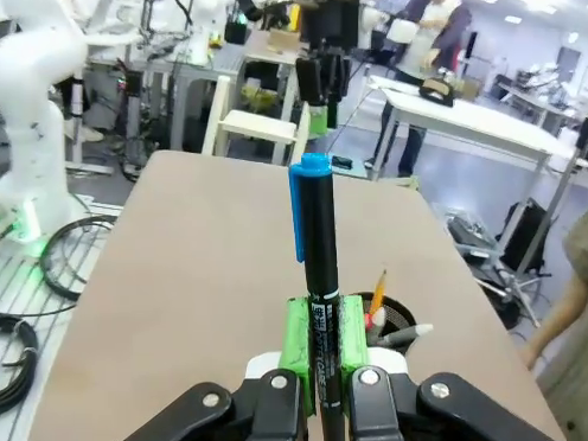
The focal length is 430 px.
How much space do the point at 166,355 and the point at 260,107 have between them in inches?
119.04

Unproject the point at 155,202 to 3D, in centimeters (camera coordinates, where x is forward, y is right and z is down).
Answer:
(69.1, -22.9, -3.1)

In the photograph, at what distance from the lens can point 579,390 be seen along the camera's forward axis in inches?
20.01

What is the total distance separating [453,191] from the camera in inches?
130.00

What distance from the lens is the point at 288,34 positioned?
2.37m

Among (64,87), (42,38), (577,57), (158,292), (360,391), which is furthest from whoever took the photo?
(577,57)

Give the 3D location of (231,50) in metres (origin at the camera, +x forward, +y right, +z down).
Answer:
(2.521, -0.395, -1.052)

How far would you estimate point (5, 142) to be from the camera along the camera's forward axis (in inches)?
95.11

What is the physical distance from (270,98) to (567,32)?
3.72 metres

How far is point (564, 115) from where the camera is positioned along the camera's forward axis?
4090mm

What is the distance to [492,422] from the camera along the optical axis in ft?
0.25

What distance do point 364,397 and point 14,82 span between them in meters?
0.67

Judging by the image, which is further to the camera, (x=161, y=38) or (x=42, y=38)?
(x=161, y=38)

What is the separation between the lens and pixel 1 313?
1.787 feet

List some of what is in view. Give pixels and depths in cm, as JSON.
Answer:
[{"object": "blue-capped black pen", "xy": [318, 231], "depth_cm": 11.4}]

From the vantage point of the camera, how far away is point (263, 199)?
769 mm

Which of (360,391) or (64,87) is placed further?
(64,87)

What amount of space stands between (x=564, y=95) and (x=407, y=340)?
526.8cm
